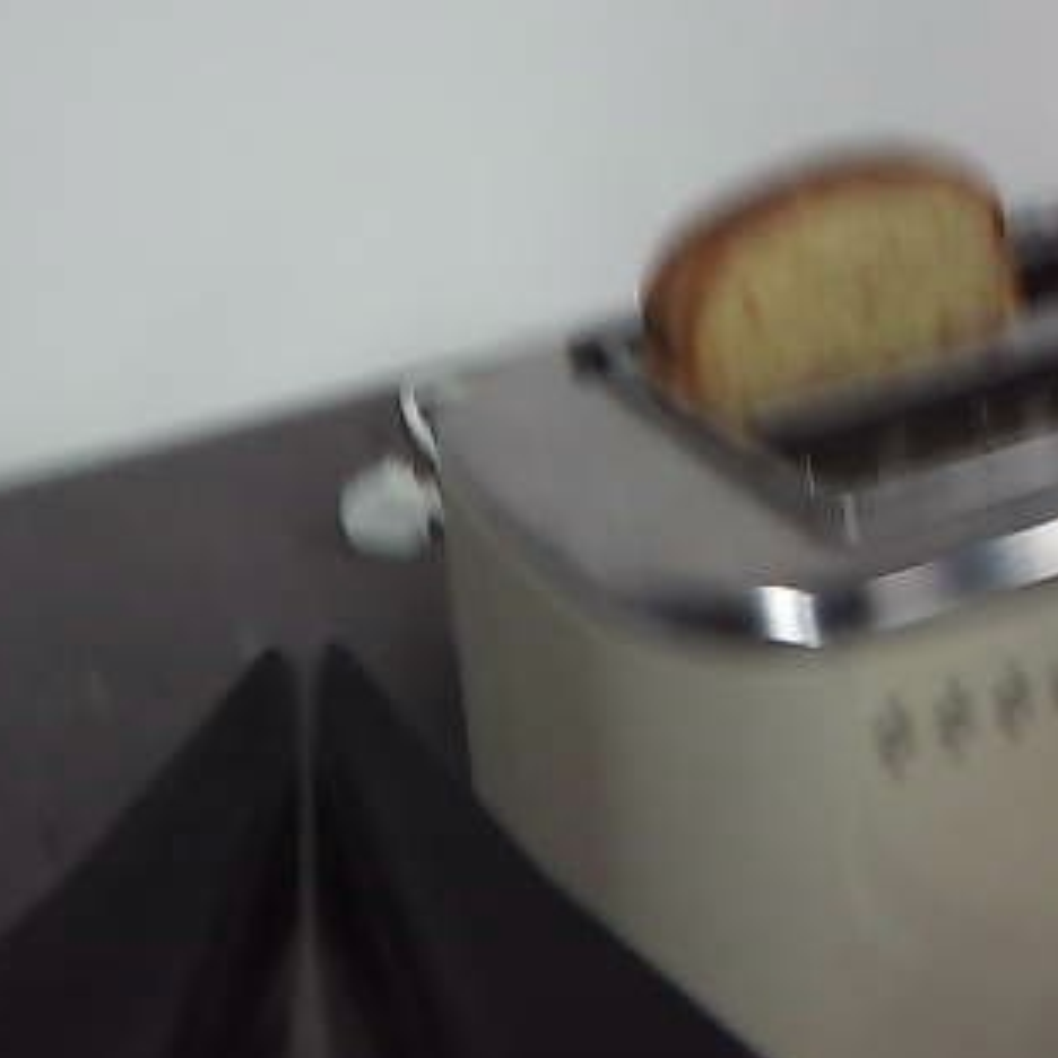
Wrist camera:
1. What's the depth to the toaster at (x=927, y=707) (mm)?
around 309 mm
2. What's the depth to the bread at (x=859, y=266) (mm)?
around 398 mm
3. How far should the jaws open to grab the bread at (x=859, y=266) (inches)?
around 2.3 in
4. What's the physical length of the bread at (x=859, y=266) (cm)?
around 10.1 cm
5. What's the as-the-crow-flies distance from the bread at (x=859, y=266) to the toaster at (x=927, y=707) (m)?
around 0.129 m
